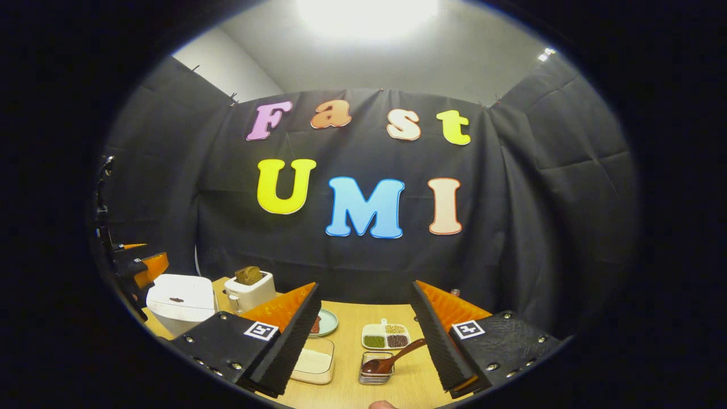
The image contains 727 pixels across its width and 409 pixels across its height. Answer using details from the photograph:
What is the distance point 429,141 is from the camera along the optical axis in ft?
2.806

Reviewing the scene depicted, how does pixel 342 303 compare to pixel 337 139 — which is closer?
pixel 342 303

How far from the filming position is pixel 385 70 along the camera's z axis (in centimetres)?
162.1

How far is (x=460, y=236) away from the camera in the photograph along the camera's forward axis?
2.528ft

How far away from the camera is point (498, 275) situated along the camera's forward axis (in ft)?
2.086

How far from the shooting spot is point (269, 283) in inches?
22.10

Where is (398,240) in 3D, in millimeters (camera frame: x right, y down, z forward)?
(148, 161, 791)

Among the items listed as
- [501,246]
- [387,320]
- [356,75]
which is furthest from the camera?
[356,75]

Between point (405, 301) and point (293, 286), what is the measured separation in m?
0.554

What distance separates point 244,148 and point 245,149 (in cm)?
1.6

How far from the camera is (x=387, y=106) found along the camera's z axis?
901 mm

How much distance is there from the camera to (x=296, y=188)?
0.839 meters

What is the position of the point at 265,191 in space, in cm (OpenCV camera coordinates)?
(-51.3, -9.9, 83.9)

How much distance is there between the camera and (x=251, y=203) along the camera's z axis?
2.750ft

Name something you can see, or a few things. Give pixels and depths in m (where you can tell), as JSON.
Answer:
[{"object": "cooker", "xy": [179, 301]}, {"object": "wire chopstick holder", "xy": [374, 372]}, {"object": "white toaster", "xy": [249, 284], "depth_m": 0.474}, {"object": "wooden table", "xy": [352, 318], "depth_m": 0.576}, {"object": "pale plate", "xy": [328, 324], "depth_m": 0.508}]

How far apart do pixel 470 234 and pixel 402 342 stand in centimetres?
62.5

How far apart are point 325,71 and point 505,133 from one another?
7.465ft

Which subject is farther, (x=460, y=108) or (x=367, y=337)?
(x=460, y=108)
